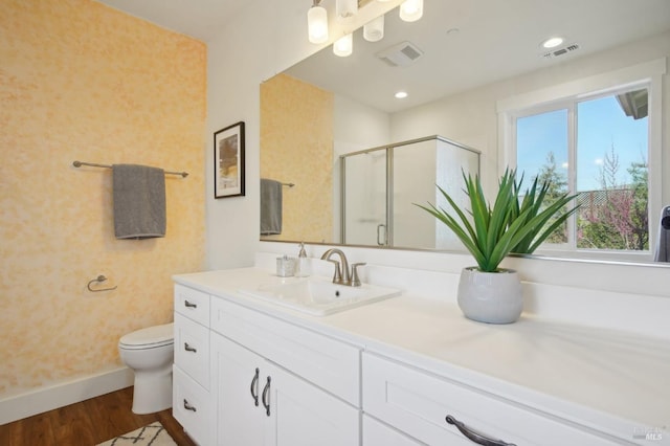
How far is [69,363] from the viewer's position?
1.97m

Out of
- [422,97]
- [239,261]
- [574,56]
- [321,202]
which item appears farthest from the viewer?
[239,261]

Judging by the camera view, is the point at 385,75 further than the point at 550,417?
Yes

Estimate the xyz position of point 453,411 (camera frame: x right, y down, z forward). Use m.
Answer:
(0.23, 0.36, 0.62)

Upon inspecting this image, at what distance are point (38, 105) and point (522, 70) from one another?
2487 mm

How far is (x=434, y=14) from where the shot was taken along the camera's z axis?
1208mm

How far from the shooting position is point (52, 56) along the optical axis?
6.31 ft

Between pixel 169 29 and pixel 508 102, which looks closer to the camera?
pixel 508 102

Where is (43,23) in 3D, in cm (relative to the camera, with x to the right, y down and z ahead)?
(-171, -117, 189)

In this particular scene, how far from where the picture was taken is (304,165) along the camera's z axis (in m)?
1.78

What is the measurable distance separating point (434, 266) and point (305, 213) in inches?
31.6

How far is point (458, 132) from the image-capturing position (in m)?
1.16

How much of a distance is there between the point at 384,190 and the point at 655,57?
0.88 meters

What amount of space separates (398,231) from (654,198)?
2.51 feet

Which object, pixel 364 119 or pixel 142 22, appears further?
pixel 142 22

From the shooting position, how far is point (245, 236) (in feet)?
7.15

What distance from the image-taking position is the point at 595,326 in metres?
0.85

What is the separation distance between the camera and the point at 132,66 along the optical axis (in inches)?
87.2

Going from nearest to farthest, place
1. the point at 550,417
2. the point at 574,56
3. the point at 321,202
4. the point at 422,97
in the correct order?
the point at 550,417 → the point at 574,56 → the point at 422,97 → the point at 321,202

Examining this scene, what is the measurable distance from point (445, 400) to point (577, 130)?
32.7 inches

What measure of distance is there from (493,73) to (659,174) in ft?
1.80

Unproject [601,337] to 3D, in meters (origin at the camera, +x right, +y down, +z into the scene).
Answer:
(0.64, 0.27, 0.77)

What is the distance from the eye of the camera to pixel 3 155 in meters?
1.78
